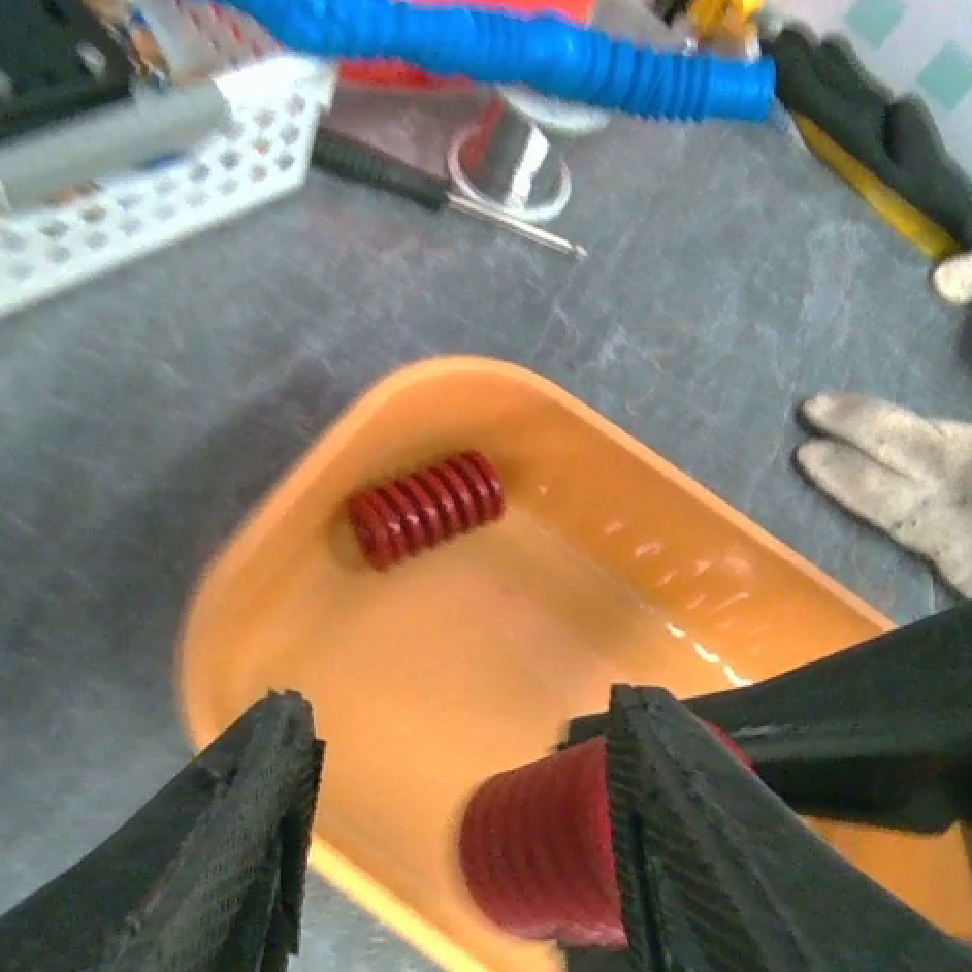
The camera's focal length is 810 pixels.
How far is the white perforated basket @ (85,230) laterally from where the fingertips are? Round it. Reply in plain English.
Answer:
Measured sideways from the fingers, the position of the white perforated basket @ (85,230) is 6 in left.
how far till the fingertips are even with the blue ribbed hose @ (475,31)
Round it. Reply in plain English.
Answer:
The approach-axis offset between the TCP and the blue ribbed hose @ (475,31) is 11 in.
How far in front of the end effector tip, along its axis, is the white perforated basket @ (85,230)? Round it. Reply in plain English.
Answer:
The along-axis distance from the fingertips to the white perforated basket @ (85,230) works out to 9 in.
Compute the up-down displacement of the white perforated basket @ (85,230) from the gripper's pointing axis in the gripper frame. Round it. Reply in plain English.
Answer:
In the tool frame, the up-or-down offset from the tool line to the white perforated basket @ (85,230) is 1 in up.
